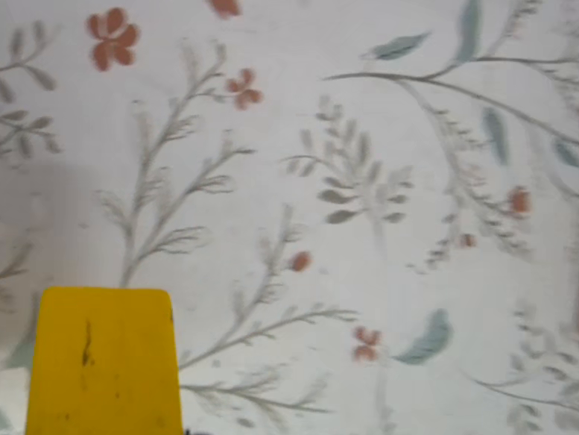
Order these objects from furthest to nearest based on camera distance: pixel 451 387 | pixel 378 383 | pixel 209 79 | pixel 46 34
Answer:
pixel 451 387
pixel 378 383
pixel 209 79
pixel 46 34

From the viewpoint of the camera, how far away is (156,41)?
14.4 cm

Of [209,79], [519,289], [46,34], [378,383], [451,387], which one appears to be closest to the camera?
[46,34]

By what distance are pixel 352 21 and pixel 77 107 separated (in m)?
0.103

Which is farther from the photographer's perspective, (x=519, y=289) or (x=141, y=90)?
(x=519, y=289)

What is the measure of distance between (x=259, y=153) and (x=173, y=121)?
0.031m

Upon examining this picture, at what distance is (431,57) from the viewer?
21.0 centimetres

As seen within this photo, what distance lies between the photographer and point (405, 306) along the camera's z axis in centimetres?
20.8

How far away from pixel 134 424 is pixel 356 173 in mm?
125

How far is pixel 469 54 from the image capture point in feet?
0.728

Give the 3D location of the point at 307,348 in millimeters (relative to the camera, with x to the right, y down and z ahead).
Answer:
(3, 40, 183)

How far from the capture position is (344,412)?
0.633 feet

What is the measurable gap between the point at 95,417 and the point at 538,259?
0.207 meters

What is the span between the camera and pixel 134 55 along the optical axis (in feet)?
0.458

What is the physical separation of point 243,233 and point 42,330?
8.4 centimetres

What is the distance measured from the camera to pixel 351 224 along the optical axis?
191 millimetres

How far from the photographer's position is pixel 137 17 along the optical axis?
5.50 inches

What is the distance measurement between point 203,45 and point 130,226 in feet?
0.189

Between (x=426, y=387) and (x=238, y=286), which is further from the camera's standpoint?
(x=426, y=387)

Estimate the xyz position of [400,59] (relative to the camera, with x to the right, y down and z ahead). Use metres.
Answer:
(0.036, -0.054, 0.202)

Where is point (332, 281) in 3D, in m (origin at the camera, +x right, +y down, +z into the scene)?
(0.012, 0.020, 0.188)

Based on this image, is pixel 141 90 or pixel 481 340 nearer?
pixel 141 90

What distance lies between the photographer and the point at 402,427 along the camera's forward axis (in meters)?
0.209
